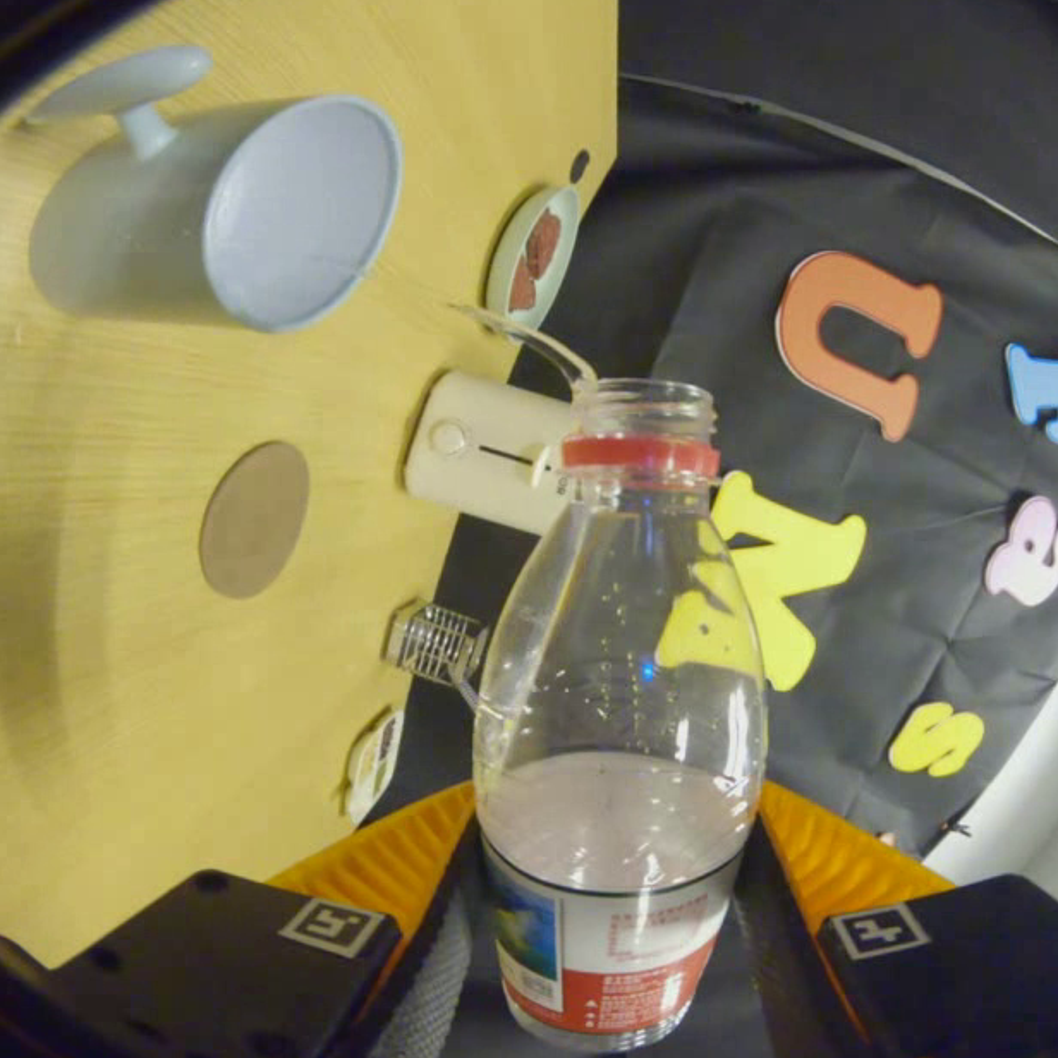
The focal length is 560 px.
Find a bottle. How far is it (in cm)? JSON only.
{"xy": [624, 675], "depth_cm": 9.6}
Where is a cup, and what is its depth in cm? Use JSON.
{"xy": [212, 220], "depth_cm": 9.0}
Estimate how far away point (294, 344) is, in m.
0.266
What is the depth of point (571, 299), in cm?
75.1
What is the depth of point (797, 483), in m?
0.856
